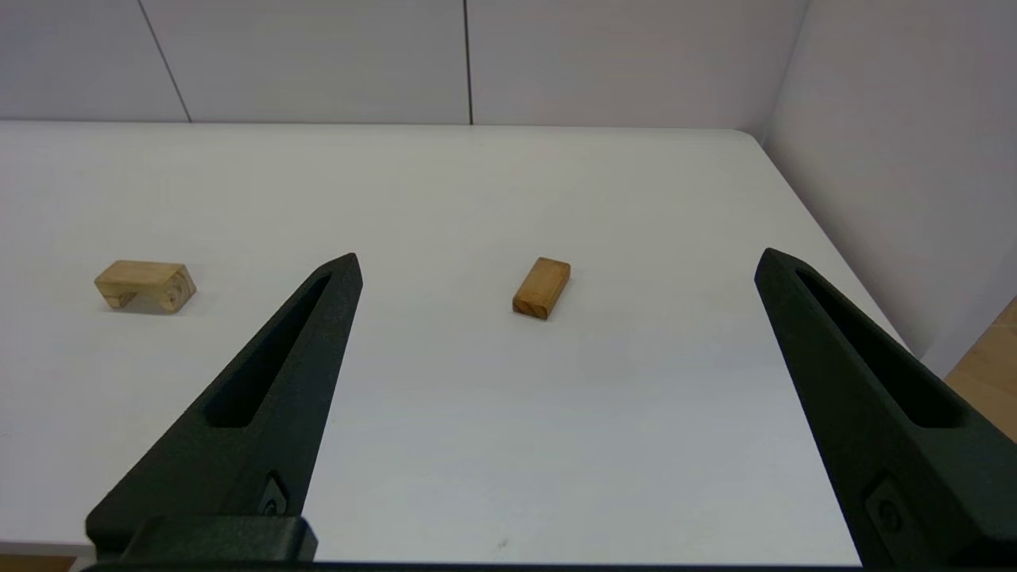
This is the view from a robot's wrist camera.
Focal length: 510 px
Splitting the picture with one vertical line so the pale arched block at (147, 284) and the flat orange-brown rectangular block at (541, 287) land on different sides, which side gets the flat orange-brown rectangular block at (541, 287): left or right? right
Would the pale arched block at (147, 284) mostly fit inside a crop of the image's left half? yes
